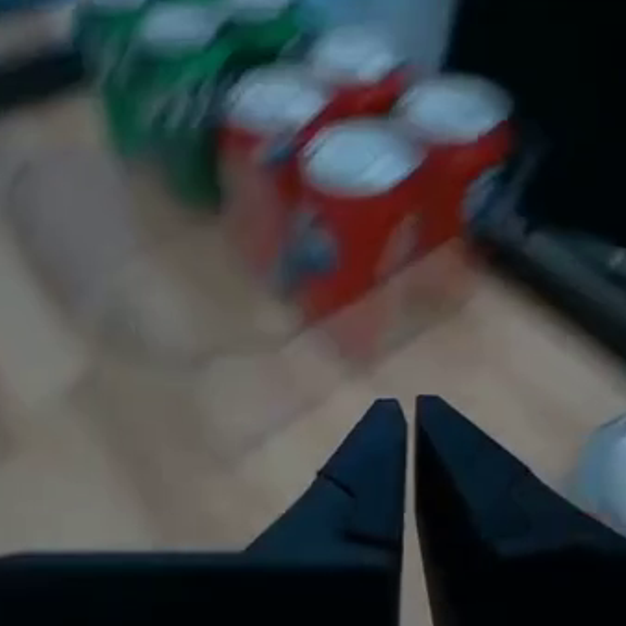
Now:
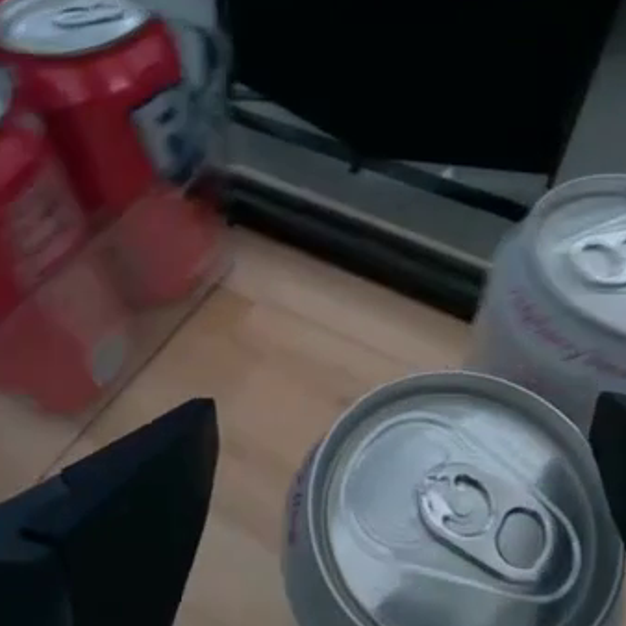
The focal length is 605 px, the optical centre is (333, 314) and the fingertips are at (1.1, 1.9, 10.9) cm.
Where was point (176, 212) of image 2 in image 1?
[462, 249]
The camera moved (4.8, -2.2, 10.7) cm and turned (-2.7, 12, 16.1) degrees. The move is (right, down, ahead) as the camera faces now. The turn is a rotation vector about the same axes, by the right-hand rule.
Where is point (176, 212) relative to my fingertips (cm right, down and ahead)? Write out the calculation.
Match in image 1: (462, 249)
Lens distortion: small
Without the rotation = (462, 249) rotated by (2.7, -12, -16.1) degrees = (309, 206)
Parallax in x = 309 - 176 = 133 px
Pixels from centre = 309 - 333 = -24 px
Depth = (focal length × move right - pixels from centre × move ahead) / parallax = (605 × 4.8 - (-24) × 10.7) / 133 = (2904 - (-256.8)) / 133 = 3160.8 / 133 = 23.8 cm
Right of the camera = (x - centre x) × depth / focal length = (176 - 333) × 23.8 / 605 = -6.2 cm
Down from the camera = (y - centre y) × depth / focal length = (212 - 314) × 23.8 / 605 = -4.0 cm
From the fingertips = (right, down, depth) - fingertips = (-6.2, -4.0, 23.8) - (1.1, 1.9, 10.9) = (-7.3, -5.9, 12.9) cm
Between the fingers? no
